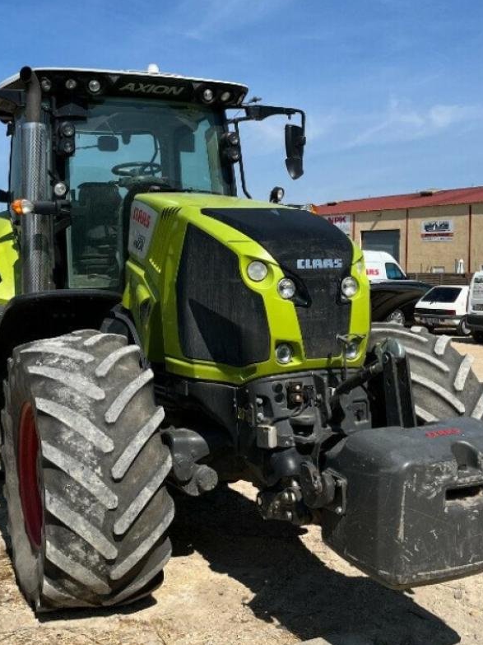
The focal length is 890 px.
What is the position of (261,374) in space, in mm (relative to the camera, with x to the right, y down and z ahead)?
(86, 229, 3996)

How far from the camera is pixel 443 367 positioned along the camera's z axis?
4.71 meters

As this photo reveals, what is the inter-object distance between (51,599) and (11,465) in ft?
3.06

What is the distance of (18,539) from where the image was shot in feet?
14.5

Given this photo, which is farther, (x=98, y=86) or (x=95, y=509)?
(x=98, y=86)

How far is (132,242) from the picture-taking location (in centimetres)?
490

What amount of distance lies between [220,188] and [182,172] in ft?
0.99

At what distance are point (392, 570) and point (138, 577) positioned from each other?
1165 millimetres

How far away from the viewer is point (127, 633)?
4.02 meters

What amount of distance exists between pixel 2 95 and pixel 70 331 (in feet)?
4.79

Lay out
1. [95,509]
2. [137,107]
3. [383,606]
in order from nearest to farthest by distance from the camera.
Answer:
[95,509] < [383,606] < [137,107]

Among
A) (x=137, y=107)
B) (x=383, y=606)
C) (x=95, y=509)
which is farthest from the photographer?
(x=137, y=107)

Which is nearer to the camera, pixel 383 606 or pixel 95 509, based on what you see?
pixel 95 509

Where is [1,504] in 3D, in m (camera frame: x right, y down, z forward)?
(-1.62, 1.22, 5.98)

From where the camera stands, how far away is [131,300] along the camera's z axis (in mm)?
4750

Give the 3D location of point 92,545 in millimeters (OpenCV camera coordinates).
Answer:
(-628, 935, 3770)

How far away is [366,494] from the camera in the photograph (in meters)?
3.46

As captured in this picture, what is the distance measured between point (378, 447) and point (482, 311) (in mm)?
18251

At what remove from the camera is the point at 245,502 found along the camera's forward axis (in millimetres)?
6222

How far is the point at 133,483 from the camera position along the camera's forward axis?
3.84m

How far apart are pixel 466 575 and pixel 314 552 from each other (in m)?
1.78

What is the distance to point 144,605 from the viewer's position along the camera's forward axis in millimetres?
4333

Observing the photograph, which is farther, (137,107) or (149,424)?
(137,107)
